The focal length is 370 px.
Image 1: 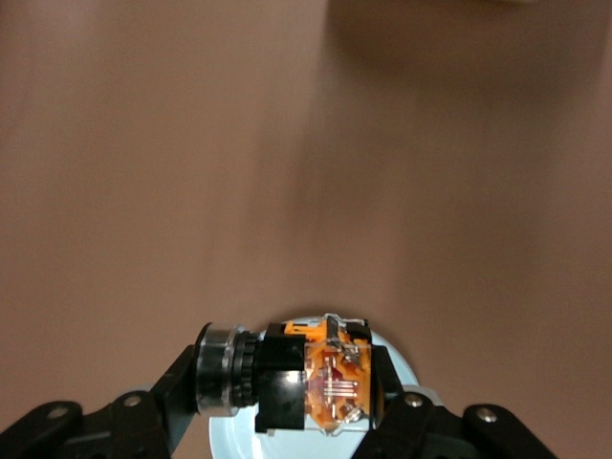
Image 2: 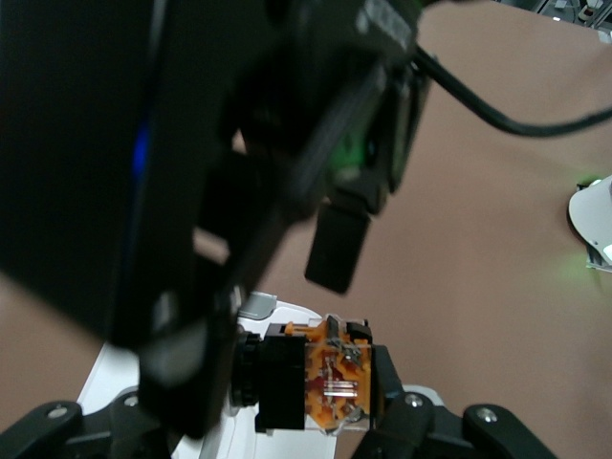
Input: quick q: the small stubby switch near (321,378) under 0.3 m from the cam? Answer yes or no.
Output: yes
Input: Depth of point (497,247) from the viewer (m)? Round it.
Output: about 0.65 m
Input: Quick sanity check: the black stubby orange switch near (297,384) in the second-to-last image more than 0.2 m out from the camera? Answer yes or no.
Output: no
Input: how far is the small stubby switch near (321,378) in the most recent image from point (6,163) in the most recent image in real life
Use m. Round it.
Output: about 0.11 m
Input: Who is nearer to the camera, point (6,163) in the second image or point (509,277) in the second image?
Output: point (6,163) in the second image
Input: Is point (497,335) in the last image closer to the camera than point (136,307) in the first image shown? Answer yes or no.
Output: no
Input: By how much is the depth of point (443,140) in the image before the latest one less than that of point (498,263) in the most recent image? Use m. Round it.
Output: 0.30 m
